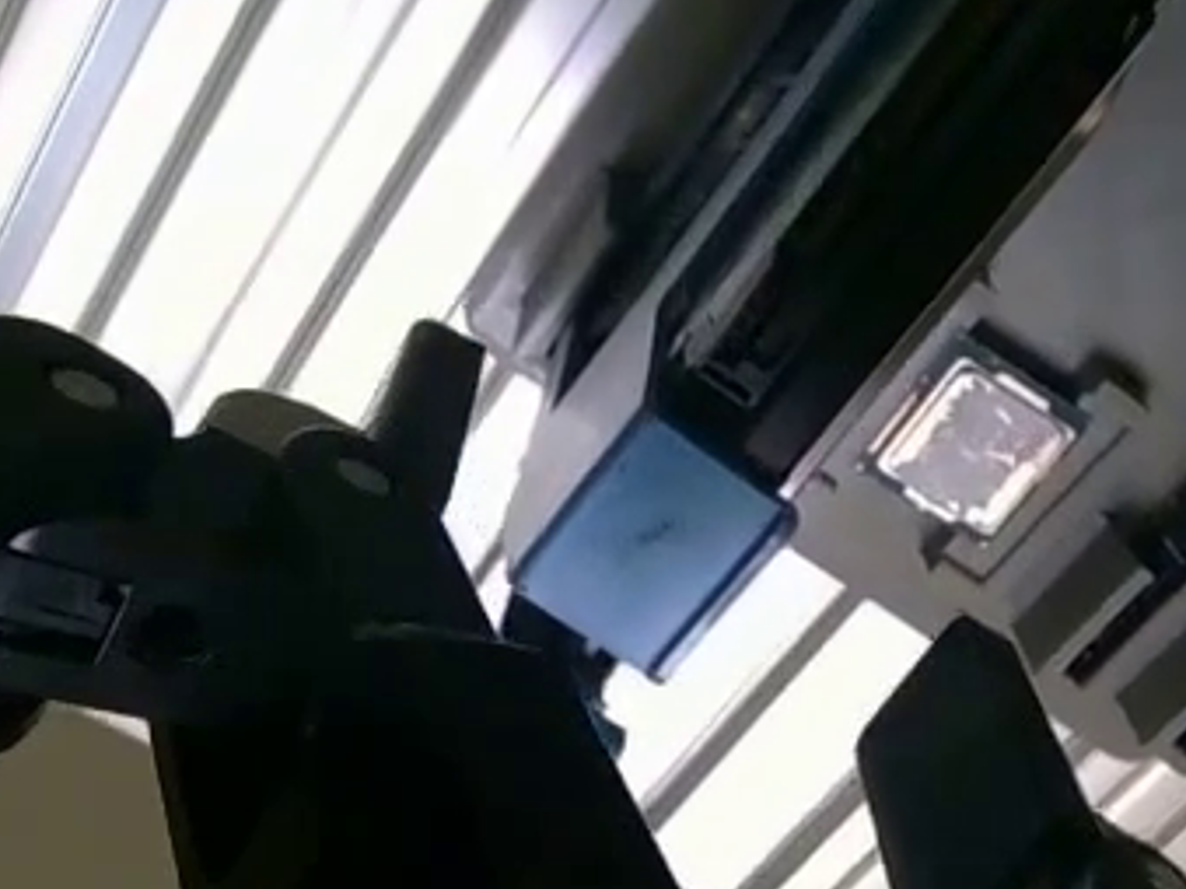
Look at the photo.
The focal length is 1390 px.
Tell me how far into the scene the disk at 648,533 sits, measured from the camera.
0.149 metres
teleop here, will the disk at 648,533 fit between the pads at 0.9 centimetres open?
no
